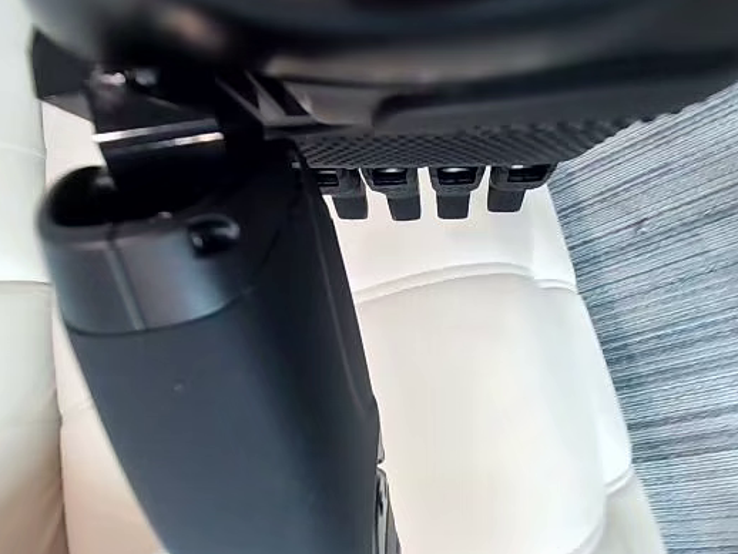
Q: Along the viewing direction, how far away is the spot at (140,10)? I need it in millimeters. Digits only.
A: 44
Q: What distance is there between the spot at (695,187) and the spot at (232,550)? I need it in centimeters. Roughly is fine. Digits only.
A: 64
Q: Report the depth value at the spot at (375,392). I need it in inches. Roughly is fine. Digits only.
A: 10
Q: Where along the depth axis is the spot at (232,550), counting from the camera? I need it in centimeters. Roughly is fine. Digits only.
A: 7
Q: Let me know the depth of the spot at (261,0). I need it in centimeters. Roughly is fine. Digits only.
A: 4
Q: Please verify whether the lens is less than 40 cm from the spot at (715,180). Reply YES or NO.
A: NO
